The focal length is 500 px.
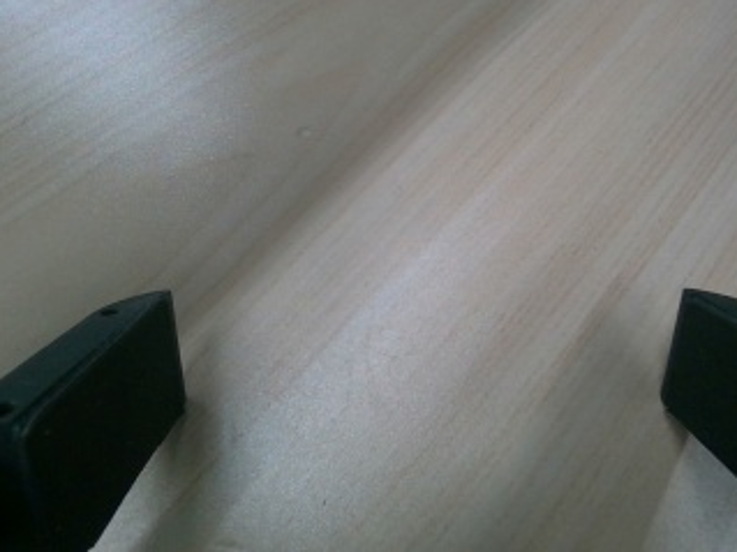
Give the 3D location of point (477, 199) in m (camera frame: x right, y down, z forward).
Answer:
(0.030, -0.021, 0.140)

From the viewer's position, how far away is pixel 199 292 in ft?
0.434

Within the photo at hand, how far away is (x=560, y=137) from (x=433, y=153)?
0.127ft

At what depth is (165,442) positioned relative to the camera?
0.310ft

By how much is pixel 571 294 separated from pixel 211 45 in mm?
140

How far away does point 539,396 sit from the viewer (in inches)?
4.72

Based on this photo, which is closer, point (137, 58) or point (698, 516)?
point (698, 516)

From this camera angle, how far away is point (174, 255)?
0.136 meters

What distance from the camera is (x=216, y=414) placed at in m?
0.096

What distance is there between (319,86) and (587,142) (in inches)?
3.32

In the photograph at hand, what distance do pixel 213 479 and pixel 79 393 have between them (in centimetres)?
4.3

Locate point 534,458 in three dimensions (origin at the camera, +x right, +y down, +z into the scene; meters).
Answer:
(0.038, 0.042, 0.115)

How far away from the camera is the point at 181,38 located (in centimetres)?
17.0

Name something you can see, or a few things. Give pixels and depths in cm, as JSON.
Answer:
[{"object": "light wooden table", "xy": [368, 229], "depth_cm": 13.8}]

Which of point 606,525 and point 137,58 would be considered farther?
point 137,58

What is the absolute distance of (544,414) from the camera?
0.118 m

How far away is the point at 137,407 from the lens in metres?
0.085

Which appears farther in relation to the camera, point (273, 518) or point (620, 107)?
point (620, 107)
